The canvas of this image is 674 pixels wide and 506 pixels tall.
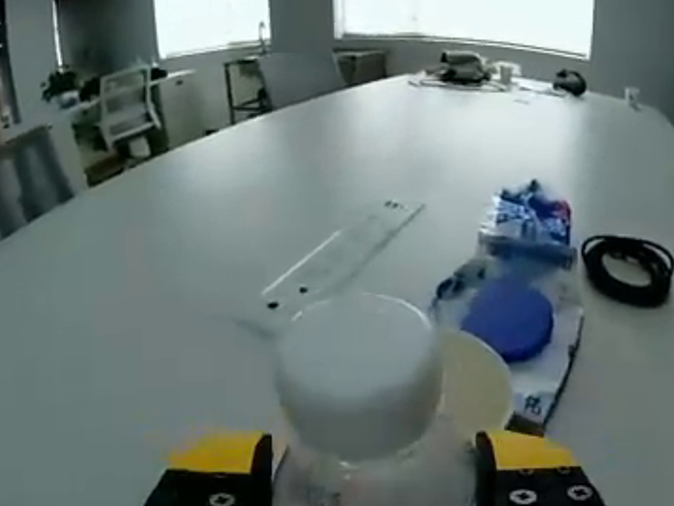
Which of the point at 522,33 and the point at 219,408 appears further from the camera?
the point at 522,33

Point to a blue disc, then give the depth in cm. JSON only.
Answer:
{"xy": [510, 320], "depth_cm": 29.7}

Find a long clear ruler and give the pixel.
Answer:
(344, 246)

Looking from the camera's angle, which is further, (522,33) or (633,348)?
(522,33)

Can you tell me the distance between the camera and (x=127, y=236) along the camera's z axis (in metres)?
0.496

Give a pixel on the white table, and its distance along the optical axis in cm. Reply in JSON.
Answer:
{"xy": [136, 323], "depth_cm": 34.4}

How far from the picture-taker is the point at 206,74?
11.108 feet

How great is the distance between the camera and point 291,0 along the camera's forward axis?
2.622 metres

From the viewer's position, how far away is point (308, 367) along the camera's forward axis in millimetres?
75

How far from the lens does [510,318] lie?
299 millimetres

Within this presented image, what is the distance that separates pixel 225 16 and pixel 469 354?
3.778 metres

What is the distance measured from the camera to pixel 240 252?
439 mm

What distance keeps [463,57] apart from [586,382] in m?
1.594

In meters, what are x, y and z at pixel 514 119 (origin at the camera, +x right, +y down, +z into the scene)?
(0.451, -0.347, 0.915)

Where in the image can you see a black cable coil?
(627,269)

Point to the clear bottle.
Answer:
(359, 472)

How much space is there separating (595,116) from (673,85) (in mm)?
1197

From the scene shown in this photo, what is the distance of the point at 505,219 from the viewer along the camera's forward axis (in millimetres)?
440

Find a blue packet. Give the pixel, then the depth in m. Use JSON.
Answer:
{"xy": [525, 218], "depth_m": 0.395}

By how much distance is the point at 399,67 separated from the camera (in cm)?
244.2

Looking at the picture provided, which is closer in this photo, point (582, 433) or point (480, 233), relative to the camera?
point (582, 433)

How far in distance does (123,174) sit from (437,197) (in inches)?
24.60

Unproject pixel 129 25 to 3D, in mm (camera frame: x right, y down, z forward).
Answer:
(-2548, -2695, 3730)
